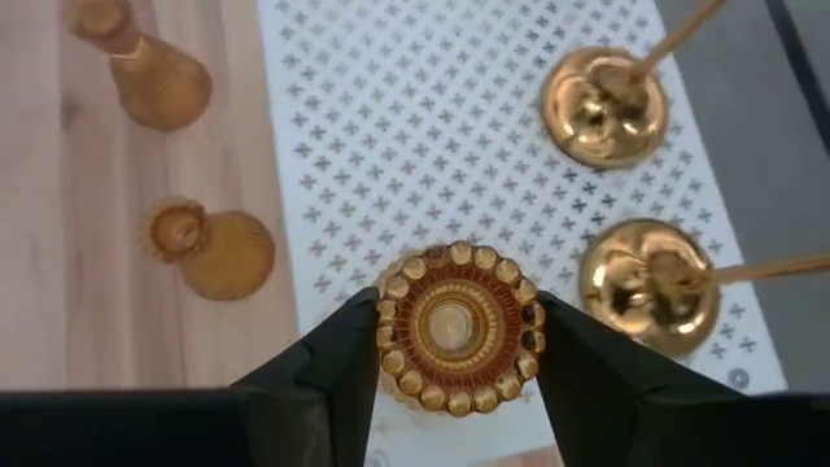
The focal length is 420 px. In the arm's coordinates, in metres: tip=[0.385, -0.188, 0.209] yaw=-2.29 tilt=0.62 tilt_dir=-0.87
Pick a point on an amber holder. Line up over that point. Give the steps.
Amber holder: at (454, 328)
Going straight down, the gripper lands at: (455, 306)
Error right in the picture ≈ -0.003 m
Error up in the picture ≈ -0.005 m
Picture right, in the arm's axes = (cos(yaw), sin(yaw)) = (cos(-2.29), sin(-2.29)) = (-0.659, -0.752)
Picture up, in the arm's axes = (-sin(yaw), cos(yaw)) = (0.752, -0.659)
Move = error right × picture right + error up × picture up = -0.003 × (-0.659, -0.752) + (-0.005) × (0.752, -0.659) = (-0.002, 0.006) m
New position = tip + move = (0.385, -0.188) + (-0.002, 0.006) = (0.383, -0.182) m
Length of the move = √((-0.002)² + 0.006²) = 0.006 m
Lined up before the move (within 0.02 m)? 0.006 < 0.02, so yes
